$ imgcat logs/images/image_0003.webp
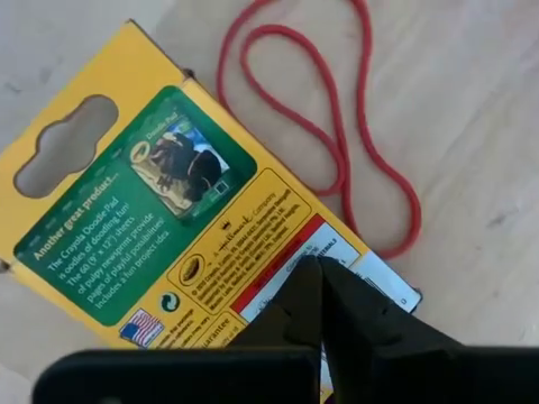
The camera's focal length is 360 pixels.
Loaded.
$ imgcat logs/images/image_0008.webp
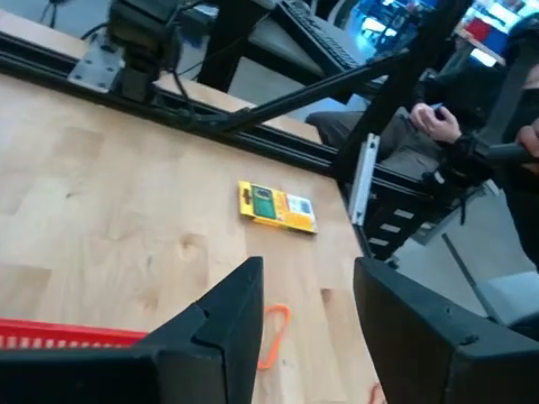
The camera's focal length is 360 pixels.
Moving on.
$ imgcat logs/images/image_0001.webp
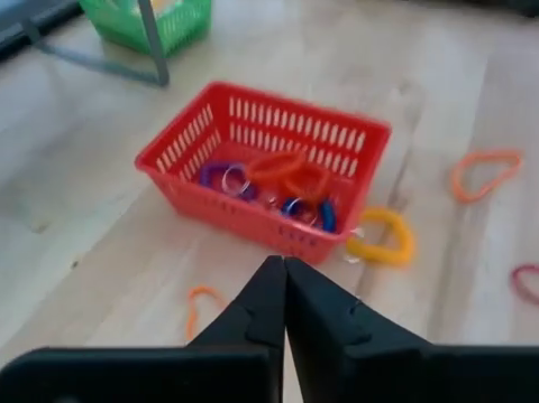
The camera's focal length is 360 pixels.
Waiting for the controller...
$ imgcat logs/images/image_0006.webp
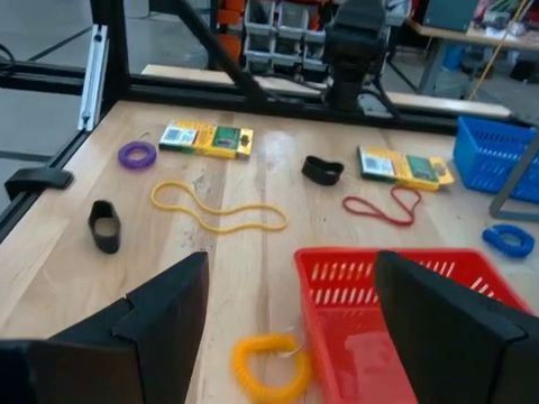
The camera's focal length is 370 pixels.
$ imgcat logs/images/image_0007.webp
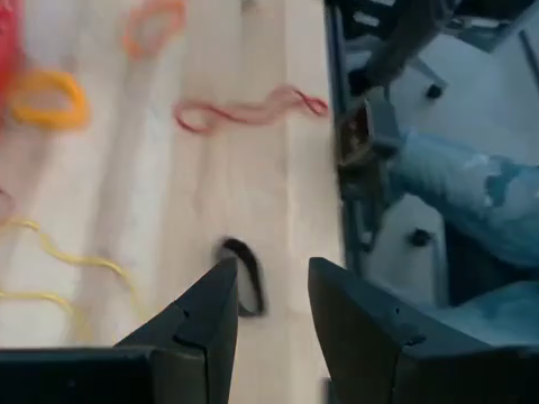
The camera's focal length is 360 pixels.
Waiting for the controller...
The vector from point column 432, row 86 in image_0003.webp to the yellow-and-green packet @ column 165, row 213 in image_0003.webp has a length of 8 centimeters.
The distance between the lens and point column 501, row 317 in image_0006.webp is 7 centimeters.
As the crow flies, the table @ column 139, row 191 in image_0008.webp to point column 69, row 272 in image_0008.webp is 13 centimeters.
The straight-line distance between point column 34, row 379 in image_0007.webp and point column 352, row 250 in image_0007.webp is 27 centimeters.
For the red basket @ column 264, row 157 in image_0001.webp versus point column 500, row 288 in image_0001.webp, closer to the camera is point column 500, row 288 in image_0001.webp.
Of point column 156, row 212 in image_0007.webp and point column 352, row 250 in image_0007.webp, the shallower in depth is point column 156, row 212 in image_0007.webp.
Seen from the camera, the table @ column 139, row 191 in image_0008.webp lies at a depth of 43 centimeters.
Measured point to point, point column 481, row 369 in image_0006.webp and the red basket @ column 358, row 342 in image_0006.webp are 23 centimeters apart.
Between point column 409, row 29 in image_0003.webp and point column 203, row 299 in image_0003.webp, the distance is 9 centimeters.
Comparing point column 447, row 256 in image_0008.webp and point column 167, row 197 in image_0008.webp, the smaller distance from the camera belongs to point column 167, row 197 in image_0008.webp.
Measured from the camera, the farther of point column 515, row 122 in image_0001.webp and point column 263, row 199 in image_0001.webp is point column 515, row 122 in image_0001.webp.
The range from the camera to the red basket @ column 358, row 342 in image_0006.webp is 27 centimeters.
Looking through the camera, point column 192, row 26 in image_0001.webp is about 44 centimeters away.
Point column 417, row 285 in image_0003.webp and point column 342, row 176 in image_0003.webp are 4 centimeters apart.
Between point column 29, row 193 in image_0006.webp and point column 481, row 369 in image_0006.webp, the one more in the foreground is point column 481, row 369 in image_0006.webp.
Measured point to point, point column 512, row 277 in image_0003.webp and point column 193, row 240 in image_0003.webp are 10 centimeters apart.
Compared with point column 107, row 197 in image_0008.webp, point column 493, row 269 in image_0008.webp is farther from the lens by 202 centimeters.
